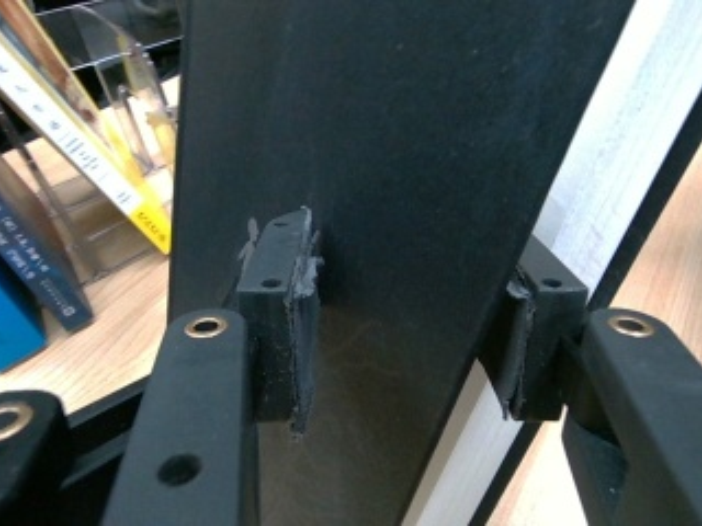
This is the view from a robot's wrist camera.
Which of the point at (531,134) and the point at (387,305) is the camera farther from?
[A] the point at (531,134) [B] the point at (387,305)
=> [B] the point at (387,305)
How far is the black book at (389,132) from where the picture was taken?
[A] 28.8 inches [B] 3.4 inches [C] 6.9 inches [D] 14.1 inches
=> [B] 3.4 inches
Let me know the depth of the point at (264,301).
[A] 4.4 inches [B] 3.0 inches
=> [B] 3.0 inches
